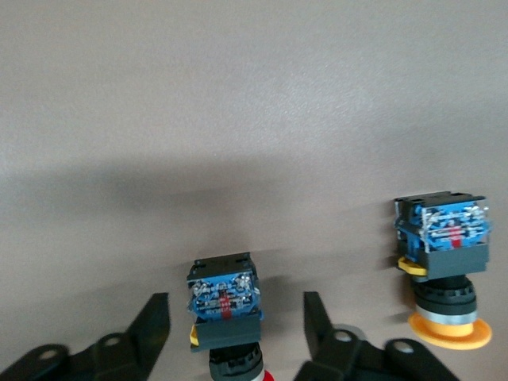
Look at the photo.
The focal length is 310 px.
* **shift to point the gripper at the yellow cap near (473, 335) (millimeters):** right: 121 and down: 12
* **the yellow cap near (473, 335) camera range (millimeters):** 155
